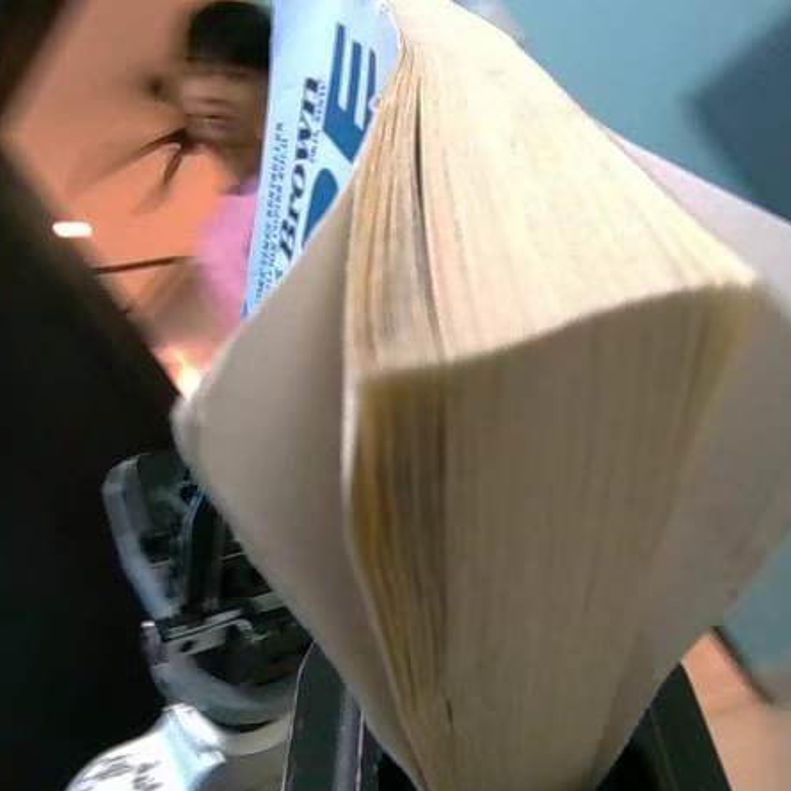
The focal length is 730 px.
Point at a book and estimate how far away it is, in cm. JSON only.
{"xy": [550, 383], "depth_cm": 5.1}
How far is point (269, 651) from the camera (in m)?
0.252
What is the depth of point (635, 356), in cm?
5.2
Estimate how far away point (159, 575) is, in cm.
29.7
